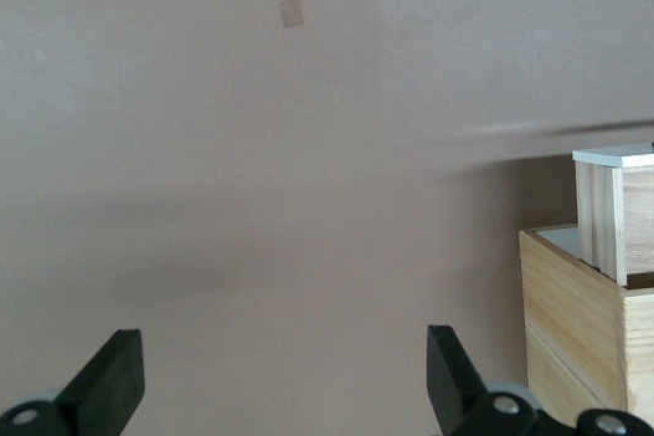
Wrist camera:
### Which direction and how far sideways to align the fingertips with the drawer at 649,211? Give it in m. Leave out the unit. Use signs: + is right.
+0.318

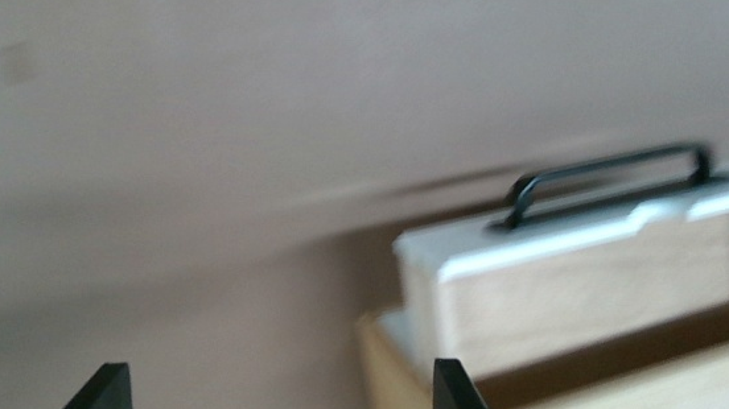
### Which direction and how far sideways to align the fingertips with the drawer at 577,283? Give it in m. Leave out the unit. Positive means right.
+0.216

